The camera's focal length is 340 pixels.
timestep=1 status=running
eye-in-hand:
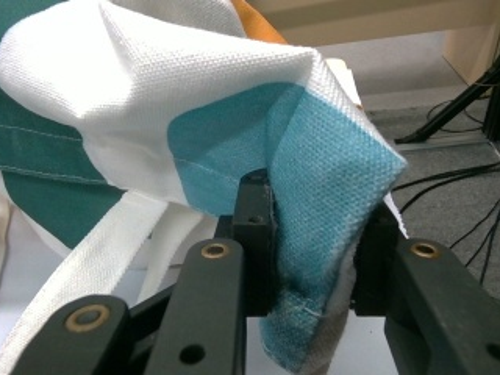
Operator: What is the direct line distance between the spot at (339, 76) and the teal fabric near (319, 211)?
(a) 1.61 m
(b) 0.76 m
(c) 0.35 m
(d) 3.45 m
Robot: c
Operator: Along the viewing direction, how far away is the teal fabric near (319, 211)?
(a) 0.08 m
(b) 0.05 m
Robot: a
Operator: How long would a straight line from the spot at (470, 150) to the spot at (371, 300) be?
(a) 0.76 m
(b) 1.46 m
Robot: b
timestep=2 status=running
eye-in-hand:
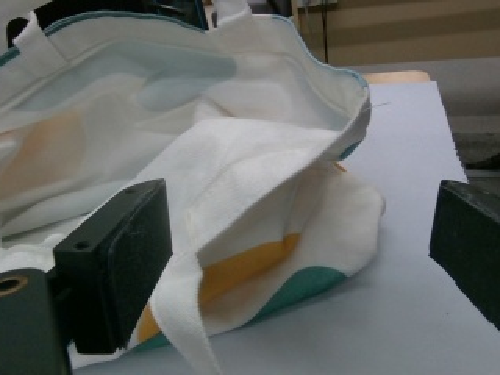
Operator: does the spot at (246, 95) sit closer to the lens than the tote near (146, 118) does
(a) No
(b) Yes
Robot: b
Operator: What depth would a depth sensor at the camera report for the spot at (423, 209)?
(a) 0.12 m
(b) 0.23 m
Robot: b
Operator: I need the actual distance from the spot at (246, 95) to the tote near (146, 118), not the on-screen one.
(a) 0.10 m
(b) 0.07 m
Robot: a
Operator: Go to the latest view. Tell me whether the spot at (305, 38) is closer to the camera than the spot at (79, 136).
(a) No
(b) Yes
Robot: a
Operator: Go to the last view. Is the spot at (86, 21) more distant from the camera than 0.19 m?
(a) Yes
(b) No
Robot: a
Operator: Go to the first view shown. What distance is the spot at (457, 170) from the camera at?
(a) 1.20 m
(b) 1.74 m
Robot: a
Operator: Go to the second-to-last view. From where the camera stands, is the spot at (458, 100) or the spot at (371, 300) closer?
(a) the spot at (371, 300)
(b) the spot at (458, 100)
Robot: a
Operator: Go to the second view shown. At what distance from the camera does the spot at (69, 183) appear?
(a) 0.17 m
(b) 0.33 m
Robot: b
